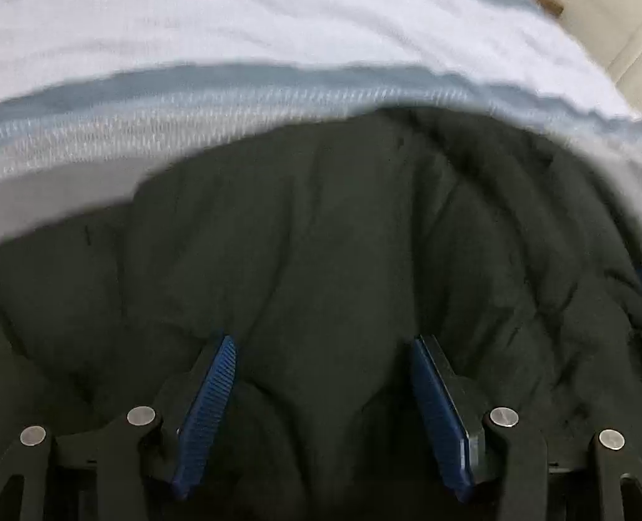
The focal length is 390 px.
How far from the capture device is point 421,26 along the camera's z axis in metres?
0.426

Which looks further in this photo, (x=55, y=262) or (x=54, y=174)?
(x=54, y=174)

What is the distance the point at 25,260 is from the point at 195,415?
0.143 meters

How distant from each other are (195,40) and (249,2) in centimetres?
10.7

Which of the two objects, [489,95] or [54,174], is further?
[489,95]

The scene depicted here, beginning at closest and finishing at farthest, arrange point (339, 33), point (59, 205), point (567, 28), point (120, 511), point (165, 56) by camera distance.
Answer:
1. point (120, 511)
2. point (59, 205)
3. point (165, 56)
4. point (339, 33)
5. point (567, 28)

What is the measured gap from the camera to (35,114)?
25.1cm

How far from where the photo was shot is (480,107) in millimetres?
371

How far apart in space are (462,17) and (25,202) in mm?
614

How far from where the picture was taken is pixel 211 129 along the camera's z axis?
28.0cm

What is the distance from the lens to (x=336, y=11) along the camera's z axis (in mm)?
400

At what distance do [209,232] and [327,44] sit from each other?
0.306 meters

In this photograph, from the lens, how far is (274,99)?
310 mm

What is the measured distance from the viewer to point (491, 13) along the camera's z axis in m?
0.536

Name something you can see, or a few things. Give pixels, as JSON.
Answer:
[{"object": "dark jacket", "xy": [314, 266]}]

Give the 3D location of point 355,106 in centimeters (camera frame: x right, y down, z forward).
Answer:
(3.1, -13.8, 32.7)

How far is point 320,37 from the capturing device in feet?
1.204

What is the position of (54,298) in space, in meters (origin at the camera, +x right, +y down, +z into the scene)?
(-0.120, 0.018, 0.143)
